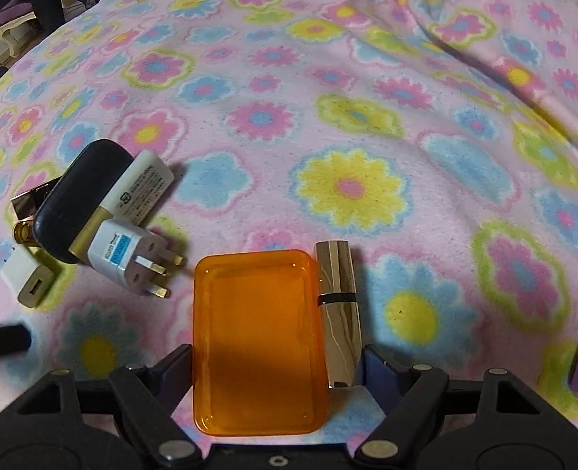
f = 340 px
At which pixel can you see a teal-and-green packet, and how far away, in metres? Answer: Not in the image.
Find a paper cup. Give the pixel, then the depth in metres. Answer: Can't see any paper cup.
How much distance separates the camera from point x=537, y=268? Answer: 0.171m.
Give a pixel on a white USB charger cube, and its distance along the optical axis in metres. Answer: x=27, y=280, 0.189m
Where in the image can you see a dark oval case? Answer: x=80, y=201
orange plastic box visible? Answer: Yes.
